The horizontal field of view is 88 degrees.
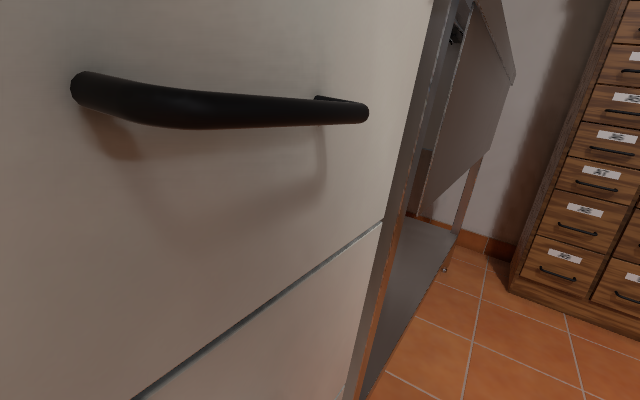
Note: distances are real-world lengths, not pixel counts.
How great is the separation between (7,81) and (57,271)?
0.175 ft

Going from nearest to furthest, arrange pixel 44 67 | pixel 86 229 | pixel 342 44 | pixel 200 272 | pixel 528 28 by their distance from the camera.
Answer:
pixel 44 67 → pixel 86 229 → pixel 200 272 → pixel 342 44 → pixel 528 28

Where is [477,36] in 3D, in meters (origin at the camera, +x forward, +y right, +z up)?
(0.439, 0.207, 0.215)

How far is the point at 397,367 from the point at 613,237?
97.3cm

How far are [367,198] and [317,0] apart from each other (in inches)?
7.29

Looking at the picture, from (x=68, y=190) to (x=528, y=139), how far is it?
191.5 cm

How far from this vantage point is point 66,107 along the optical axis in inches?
3.49

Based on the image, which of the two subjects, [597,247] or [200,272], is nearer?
[200,272]

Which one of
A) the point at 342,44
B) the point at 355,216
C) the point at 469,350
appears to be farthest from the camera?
the point at 469,350

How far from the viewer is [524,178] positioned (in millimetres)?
1682

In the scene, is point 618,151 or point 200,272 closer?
point 200,272

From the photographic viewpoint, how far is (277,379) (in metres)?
0.260

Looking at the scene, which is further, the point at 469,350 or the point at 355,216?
the point at 469,350

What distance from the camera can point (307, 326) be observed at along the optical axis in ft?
0.922

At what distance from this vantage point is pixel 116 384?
0.424 ft

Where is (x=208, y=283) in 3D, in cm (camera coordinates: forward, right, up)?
(15.8, -5.3, -3.9)

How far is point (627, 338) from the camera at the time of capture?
51.16 inches

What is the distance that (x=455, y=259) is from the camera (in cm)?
173.4

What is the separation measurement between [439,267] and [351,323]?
34.81 inches

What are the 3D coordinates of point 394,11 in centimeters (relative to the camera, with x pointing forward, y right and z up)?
(24.6, 5.5, 13.8)

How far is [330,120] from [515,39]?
1862mm

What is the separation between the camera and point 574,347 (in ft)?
3.929

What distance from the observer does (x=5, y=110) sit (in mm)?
78
